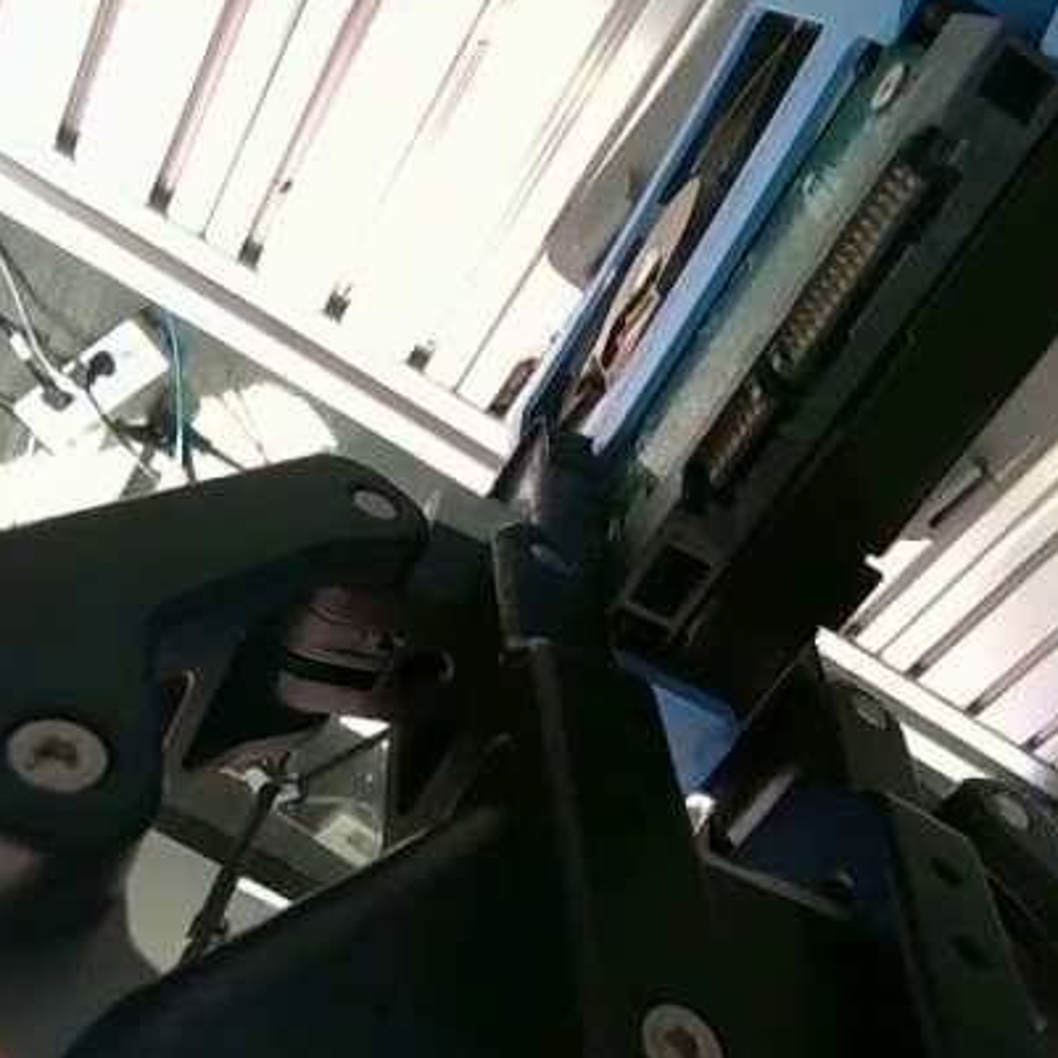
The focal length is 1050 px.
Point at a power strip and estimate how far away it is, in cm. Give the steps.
Pixel: (122, 365)
Endpoints: (74, 361), (113, 413)
Apparent size = √((113 - 74)² + (413 - 361)²) = 65 px
Real size ≈ 8.1 cm
Depth = focal length × real size / apparent size = 1050 × 8.1 / 65 = 130.8 cm
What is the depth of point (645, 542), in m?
0.119
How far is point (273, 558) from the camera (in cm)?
9.5
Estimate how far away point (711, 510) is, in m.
0.116
